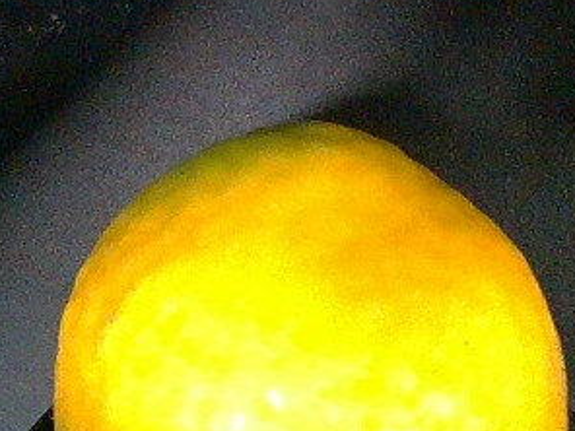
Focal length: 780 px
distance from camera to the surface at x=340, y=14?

From where the picture was taken, the surface at x=340, y=14 is about 10.6 centimeters away.

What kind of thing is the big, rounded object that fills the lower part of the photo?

A citrus fruit

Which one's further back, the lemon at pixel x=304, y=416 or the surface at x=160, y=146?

In terms of distance to the camera, between the lemon at pixel x=304, y=416 and the surface at x=160, y=146 the larger belongs to the surface at x=160, y=146.

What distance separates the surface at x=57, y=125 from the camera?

Seen from the camera, the surface at x=57, y=125 lies at a depth of 11.2 centimeters.

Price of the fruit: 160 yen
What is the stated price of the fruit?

160 yen

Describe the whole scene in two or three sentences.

A close-up shows a bright yellow-orange citrus fruit, with a greenish patch near its top, cut off by the bottom of the frame. It sits against a dark grey surface, with darker areas in the upper corners. The lower part of the fruit is strongly lit and looks almost washed out.

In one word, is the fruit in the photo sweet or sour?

I can't tell; a photo doesn't show how it tastes.

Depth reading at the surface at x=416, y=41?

The camera is separated from the surface at x=416, y=41 by 10.6 centimeters.

